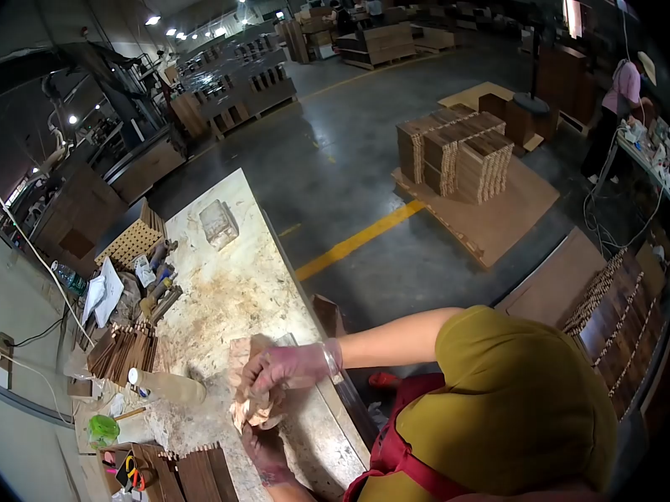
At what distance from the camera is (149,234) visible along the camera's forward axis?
0.959 meters

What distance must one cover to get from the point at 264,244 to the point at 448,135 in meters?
1.433

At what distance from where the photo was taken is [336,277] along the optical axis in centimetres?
170.5

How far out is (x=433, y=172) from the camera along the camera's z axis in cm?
168.1

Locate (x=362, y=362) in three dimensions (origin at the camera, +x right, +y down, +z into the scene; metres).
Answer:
(0.040, 0.159, 0.344)

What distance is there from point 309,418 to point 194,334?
18.30 inches

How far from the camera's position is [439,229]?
1667 millimetres

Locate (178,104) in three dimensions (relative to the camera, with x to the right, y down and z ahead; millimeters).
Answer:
(-3519, -3357, 4357)

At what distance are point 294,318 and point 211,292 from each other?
0.332 m

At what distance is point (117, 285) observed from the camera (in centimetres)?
73.9

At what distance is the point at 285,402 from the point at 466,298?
127.2 cm

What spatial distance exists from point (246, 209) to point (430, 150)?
128.0 cm

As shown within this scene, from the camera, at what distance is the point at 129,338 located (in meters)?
0.614

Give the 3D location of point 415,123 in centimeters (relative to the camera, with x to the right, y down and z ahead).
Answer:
(58.5, -89.3, 160.5)

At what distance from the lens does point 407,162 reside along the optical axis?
1791mm

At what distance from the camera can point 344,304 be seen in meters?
1.627

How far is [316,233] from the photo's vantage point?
6.315 ft
